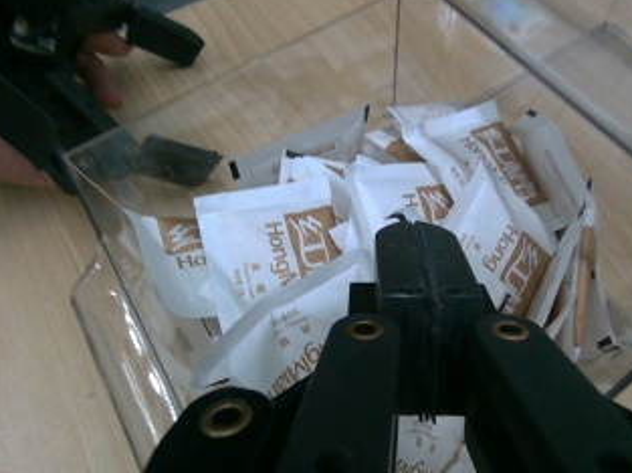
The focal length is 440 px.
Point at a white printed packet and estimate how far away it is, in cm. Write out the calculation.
Location: (267, 225)
Edge pixels: (209, 264), (329, 239)
Size in the image = sqrt((329 - 209)**2 + (264 - 239)**2) = 123 px
Physical size ~ 4.2 cm
Depth = focal length * physical size / size in the image = 440 * 4.2 / 123 = 15.0 cm
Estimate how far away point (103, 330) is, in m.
0.116
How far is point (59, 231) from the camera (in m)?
0.233
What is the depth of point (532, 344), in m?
0.068
